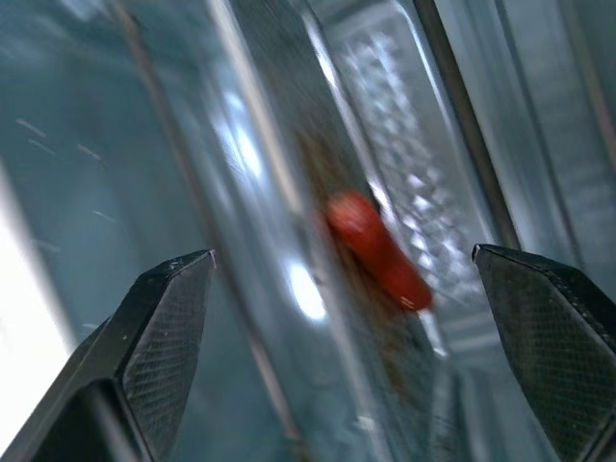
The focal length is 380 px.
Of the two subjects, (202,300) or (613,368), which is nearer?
(613,368)

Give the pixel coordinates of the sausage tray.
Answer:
(404, 182)

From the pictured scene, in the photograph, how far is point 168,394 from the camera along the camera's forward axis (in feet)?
0.227

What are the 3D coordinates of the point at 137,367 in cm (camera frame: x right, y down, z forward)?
(-2.6, 2.2, 6.0)

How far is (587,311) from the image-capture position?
6.3 centimetres

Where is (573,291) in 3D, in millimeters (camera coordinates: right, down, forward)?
(49, 11, 68)

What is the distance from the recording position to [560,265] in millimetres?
77

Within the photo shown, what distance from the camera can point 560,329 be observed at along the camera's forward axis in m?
0.068

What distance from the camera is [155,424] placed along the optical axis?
0.065 metres

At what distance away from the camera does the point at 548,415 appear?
0.236 feet

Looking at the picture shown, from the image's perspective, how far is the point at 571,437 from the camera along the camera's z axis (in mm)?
66

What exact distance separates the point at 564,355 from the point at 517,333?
1.6cm

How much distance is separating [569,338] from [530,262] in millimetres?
20

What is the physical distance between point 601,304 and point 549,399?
0.021 metres

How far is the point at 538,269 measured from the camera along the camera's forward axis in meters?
0.077

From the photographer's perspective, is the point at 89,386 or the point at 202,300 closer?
the point at 89,386

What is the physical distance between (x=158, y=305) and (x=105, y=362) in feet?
0.041
